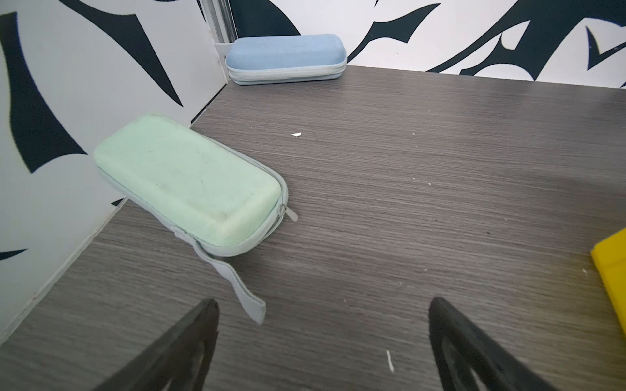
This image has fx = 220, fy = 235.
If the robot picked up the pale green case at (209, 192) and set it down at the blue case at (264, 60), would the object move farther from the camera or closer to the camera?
farther
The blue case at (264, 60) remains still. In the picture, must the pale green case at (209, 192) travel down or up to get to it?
up
